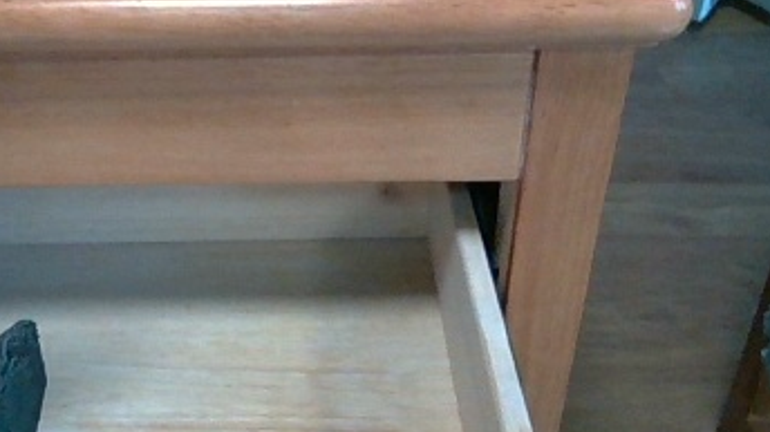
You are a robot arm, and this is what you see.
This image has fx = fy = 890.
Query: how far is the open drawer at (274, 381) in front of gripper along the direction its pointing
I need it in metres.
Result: Approximately 0.228 m.
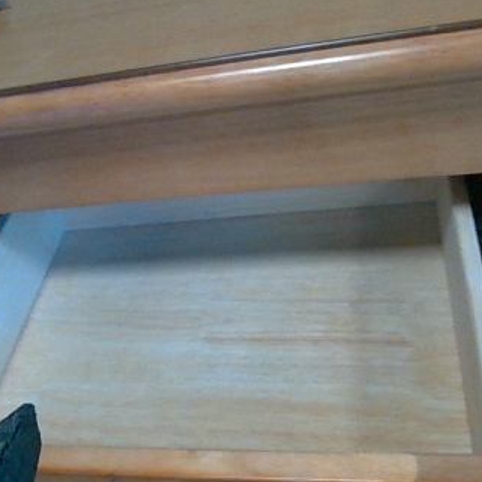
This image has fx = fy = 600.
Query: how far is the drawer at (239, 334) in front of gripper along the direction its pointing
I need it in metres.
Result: Approximately 0.279 m.
